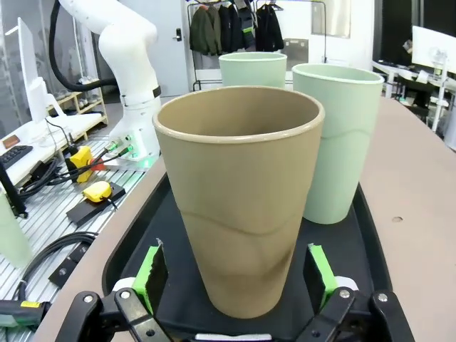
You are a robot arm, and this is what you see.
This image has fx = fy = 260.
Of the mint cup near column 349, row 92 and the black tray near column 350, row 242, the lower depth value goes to the mint cup.
